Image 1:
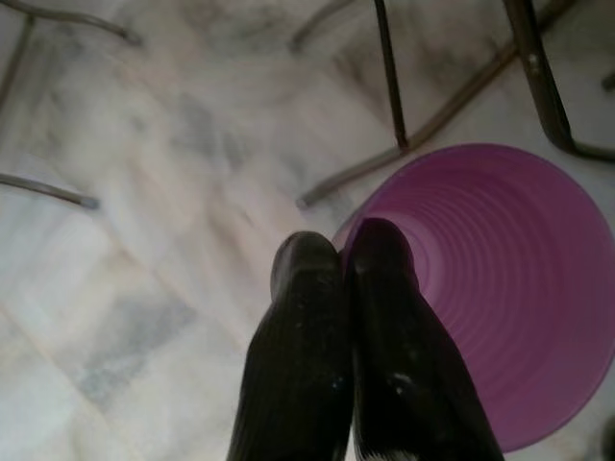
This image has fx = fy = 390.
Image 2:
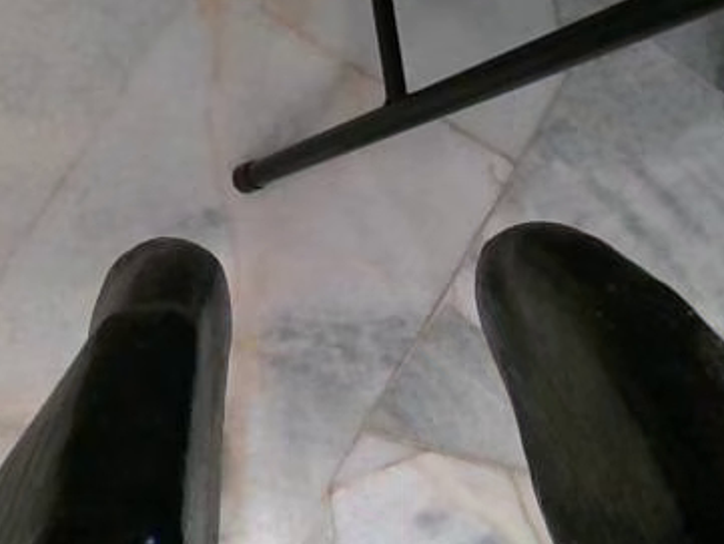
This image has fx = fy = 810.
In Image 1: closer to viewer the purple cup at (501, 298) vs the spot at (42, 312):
The purple cup at (501, 298)
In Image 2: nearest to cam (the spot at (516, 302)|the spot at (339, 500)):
The spot at (516, 302)
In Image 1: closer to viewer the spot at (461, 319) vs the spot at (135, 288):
The spot at (461, 319)
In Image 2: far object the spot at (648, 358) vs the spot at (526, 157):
The spot at (526, 157)
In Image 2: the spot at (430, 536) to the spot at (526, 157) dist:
32.5 centimeters
